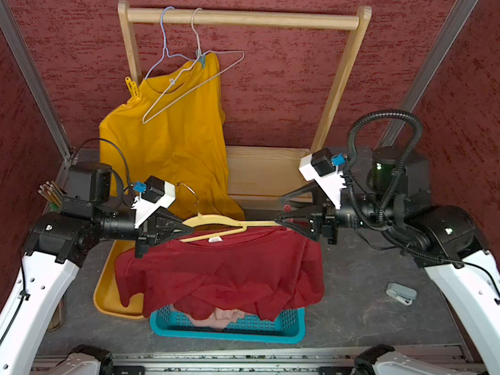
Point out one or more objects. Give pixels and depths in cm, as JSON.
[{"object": "pink printed t-shirt", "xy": [220, 318], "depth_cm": 80.8}, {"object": "white wire hanger", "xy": [213, 76], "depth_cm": 91.4}, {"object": "small grey device", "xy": [395, 292], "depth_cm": 87.8}]
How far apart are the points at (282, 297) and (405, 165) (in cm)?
46.0
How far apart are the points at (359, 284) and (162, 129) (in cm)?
69.5
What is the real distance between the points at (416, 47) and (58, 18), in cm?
101.3
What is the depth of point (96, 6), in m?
0.860
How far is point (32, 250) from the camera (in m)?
0.454
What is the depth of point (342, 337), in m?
0.827
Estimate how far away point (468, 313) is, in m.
0.413
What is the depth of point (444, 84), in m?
0.947
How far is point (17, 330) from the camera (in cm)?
40.4
